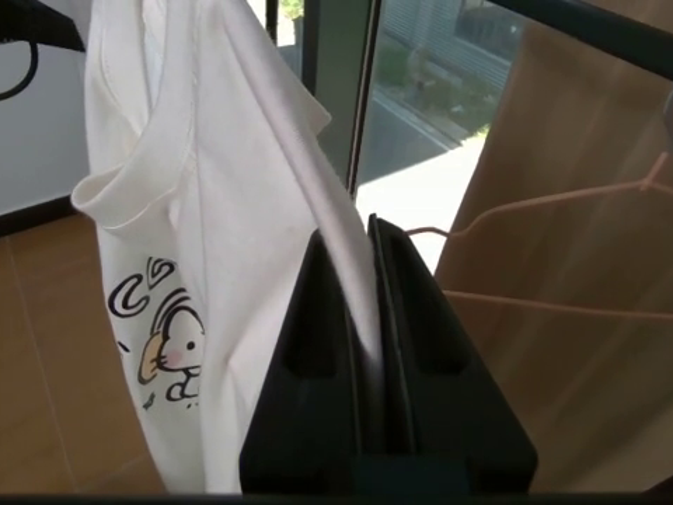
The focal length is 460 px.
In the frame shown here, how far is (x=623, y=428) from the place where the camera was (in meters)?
0.66

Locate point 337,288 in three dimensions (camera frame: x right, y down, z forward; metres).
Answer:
(0.000, 0.008, 0.106)

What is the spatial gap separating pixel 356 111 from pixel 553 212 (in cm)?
78.6

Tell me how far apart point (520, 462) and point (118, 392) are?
1.45 metres

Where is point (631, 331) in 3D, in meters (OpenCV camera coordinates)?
(0.386, 0.104, 0.599)

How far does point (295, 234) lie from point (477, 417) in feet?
0.27

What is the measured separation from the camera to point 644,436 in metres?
0.63

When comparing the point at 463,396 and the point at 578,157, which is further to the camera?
the point at 578,157

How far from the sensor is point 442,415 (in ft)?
0.25

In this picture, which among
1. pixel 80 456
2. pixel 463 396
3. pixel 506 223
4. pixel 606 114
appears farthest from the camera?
pixel 80 456

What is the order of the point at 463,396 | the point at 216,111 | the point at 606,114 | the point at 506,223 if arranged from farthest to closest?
1. the point at 506,223
2. the point at 606,114
3. the point at 216,111
4. the point at 463,396

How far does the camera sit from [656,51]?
0.940 ft

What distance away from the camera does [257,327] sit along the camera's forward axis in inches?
6.27

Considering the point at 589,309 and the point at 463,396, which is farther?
the point at 589,309

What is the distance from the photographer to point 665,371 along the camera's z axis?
573 mm

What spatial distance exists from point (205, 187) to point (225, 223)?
16 millimetres

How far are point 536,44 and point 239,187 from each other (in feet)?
1.83

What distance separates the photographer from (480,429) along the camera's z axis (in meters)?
0.07

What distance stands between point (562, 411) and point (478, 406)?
81.9 centimetres

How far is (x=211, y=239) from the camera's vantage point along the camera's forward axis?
6.60 inches

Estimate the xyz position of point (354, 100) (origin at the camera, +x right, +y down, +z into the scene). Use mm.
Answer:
(50, -431, 1283)

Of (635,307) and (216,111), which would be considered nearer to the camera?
(216,111)

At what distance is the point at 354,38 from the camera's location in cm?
115.7
